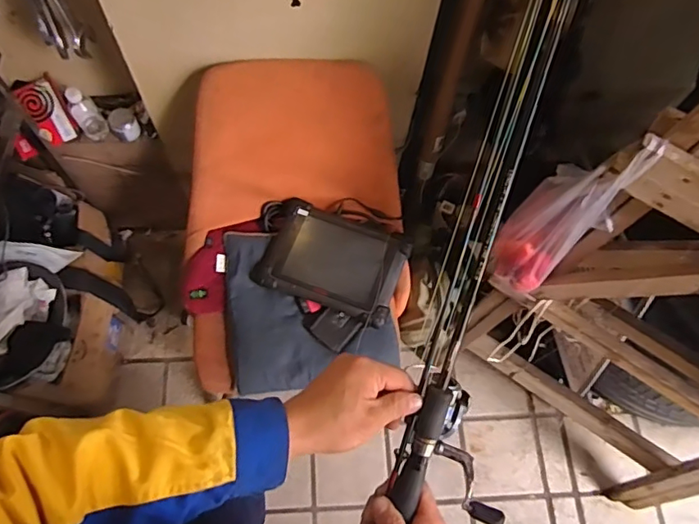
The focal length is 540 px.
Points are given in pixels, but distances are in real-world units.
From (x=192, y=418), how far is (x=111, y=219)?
136.1 centimetres

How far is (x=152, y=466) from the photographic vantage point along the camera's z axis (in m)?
0.410

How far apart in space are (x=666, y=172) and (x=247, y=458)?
0.632 m

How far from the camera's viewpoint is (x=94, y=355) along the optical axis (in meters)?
1.330

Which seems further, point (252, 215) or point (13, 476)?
point (252, 215)

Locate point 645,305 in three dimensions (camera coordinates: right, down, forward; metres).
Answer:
(0.570, 0.084, 1.053)

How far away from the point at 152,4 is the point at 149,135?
1.365 feet

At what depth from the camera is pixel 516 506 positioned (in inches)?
58.34

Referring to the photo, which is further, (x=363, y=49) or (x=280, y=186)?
(x=280, y=186)

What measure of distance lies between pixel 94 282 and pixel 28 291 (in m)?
0.244

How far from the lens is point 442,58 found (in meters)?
1.213

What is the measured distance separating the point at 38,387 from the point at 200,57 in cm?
79.6

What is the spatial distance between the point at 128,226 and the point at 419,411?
4.783 feet

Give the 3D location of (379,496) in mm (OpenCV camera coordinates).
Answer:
(30, 239, 545)

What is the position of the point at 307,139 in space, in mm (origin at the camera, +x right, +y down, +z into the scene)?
(-92, -267, 1162)

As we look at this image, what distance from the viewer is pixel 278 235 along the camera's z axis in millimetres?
1241

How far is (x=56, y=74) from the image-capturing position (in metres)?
1.249

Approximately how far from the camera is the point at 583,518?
4.819 ft

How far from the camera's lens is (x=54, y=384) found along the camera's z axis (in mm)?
1185

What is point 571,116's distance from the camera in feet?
4.367

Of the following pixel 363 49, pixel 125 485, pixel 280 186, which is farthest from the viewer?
pixel 280 186

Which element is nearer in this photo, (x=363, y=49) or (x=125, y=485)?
(x=125, y=485)

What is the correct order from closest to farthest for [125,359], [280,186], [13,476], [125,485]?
[13,476]
[125,485]
[280,186]
[125,359]
